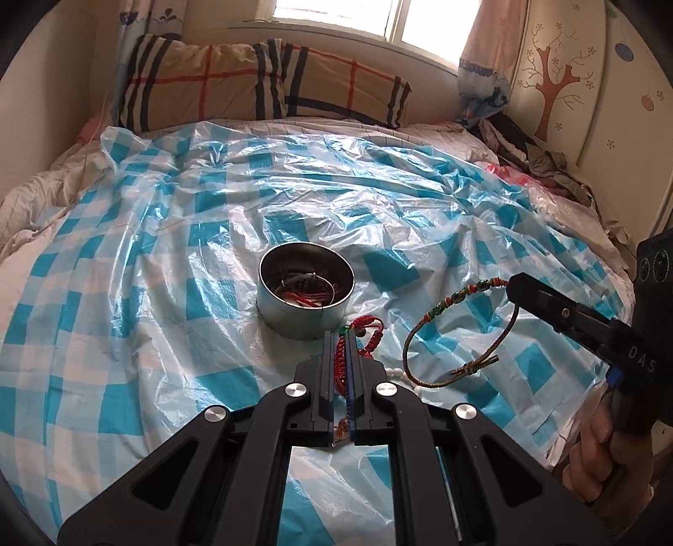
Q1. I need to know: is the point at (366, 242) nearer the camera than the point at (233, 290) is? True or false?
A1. false

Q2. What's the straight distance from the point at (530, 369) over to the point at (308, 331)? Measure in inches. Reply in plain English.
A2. The point at (530, 369) and the point at (308, 331) are 10.4 in apart.

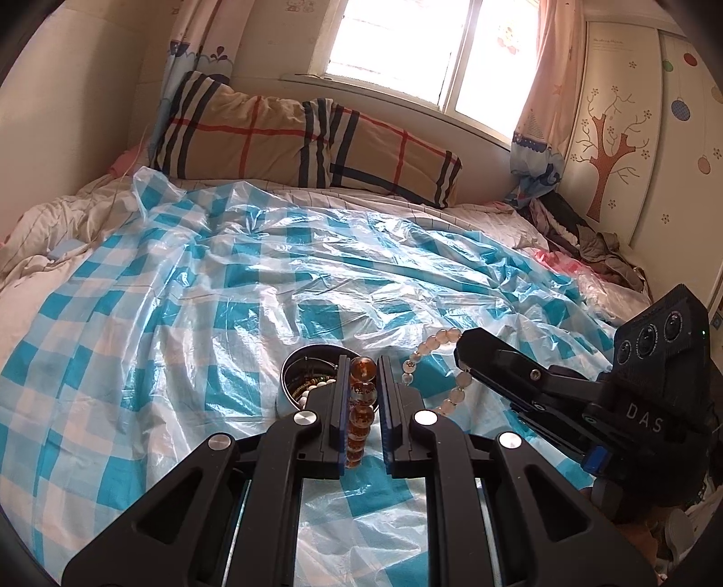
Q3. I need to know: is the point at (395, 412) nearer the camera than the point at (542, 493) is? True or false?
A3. false

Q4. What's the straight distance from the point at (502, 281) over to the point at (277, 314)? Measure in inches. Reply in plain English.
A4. The point at (502, 281) and the point at (277, 314) are 22.0 in apart.

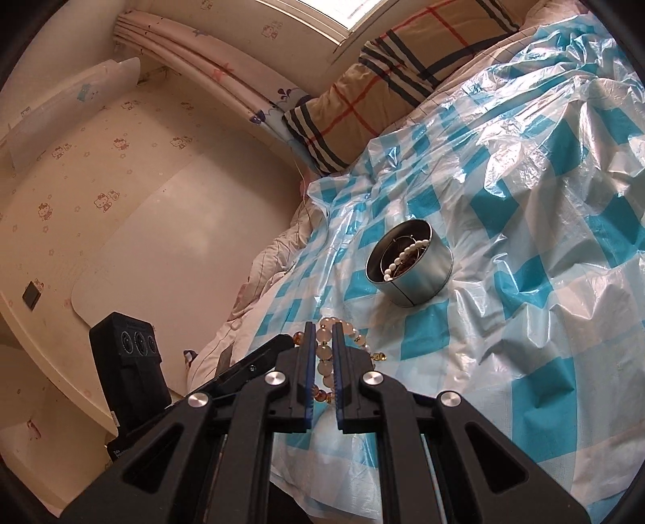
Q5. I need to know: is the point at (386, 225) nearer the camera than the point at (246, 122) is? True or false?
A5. true

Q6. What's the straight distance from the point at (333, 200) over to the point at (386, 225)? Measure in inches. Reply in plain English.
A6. The point at (333, 200) and the point at (386, 225) are 18.7 in apart.

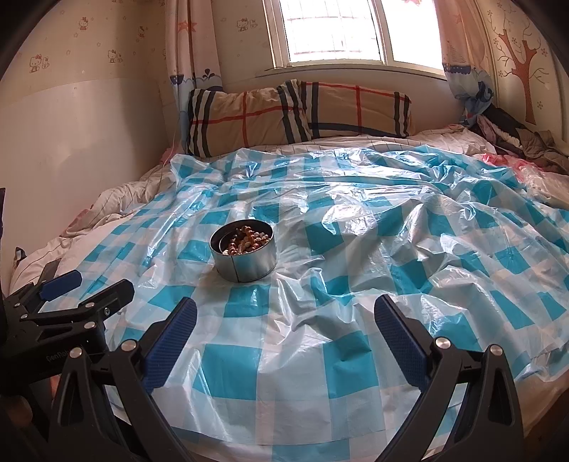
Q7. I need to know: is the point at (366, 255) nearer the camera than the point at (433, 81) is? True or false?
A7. true

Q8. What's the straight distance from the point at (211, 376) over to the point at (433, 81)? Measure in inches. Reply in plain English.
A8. The point at (211, 376) and the point at (433, 81) are 61.5 in apart.

